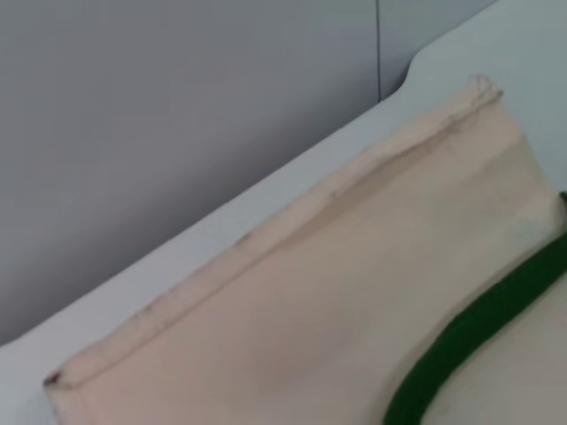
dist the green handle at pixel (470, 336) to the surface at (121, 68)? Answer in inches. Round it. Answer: They're about 9 inches apart.
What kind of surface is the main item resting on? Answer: A plain, whitish surface
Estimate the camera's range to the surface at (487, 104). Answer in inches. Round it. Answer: Roughly 10 inches.
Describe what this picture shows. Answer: A beige fabric item, which looks like a bag, with a dark green strap lies on a pale surface in front of smooth grey panels.
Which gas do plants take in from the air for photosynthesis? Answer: Carbon dioxide
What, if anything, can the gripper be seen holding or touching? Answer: No gripper is visible in the photo, so it can't be seen holding or touching anything.
